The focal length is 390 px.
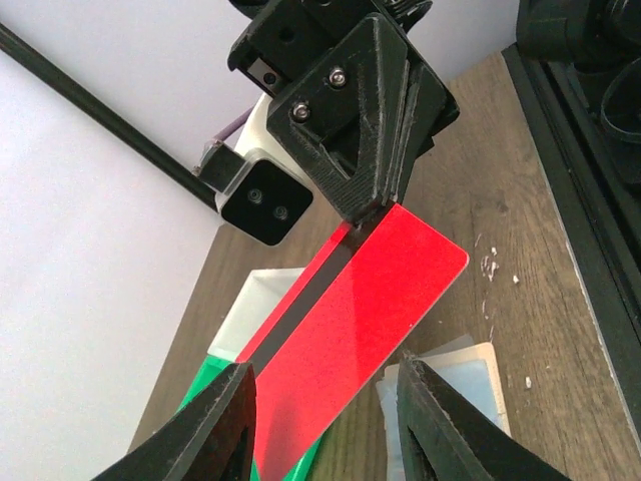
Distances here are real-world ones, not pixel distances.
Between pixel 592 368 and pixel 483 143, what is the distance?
29.6 centimetres

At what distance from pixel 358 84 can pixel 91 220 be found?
29.90 inches

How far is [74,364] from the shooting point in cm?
64.3

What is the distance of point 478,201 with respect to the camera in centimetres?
42.8

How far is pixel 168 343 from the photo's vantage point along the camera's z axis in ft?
2.55

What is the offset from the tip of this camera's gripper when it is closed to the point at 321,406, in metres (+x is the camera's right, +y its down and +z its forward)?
(-0.002, 0.009, 0.011)

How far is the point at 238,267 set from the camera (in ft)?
2.51

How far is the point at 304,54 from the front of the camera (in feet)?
0.56

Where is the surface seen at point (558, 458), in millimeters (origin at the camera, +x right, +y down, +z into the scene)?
(151, 138, 250)

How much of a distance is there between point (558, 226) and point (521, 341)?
111 mm

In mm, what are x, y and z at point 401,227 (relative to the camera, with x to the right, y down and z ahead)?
(22, -5, 113)

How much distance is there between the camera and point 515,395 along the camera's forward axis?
0.949 ft

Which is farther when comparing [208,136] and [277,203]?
[208,136]

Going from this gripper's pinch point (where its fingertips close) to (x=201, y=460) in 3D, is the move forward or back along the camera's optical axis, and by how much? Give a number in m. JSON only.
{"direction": "back", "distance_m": 0.036}

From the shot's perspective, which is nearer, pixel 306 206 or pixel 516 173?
pixel 306 206

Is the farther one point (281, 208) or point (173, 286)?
point (173, 286)

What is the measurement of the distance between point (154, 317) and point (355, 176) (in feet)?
2.46

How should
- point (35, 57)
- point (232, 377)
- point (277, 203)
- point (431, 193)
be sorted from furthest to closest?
1. point (35, 57)
2. point (431, 193)
3. point (277, 203)
4. point (232, 377)

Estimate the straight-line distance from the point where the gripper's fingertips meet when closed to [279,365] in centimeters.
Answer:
3.5

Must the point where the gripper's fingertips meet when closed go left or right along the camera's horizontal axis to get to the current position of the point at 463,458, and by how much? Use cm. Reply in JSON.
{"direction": "right", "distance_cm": 1.9}

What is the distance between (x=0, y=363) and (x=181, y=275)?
0.34 metres

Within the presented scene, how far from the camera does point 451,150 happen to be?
513 mm

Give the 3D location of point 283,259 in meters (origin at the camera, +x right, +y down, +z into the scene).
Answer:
(-0.068, 0.025, 0.657)

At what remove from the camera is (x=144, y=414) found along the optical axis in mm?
686

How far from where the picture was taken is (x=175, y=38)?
0.69m

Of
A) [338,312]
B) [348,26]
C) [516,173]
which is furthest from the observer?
[516,173]

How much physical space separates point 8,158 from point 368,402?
0.73m
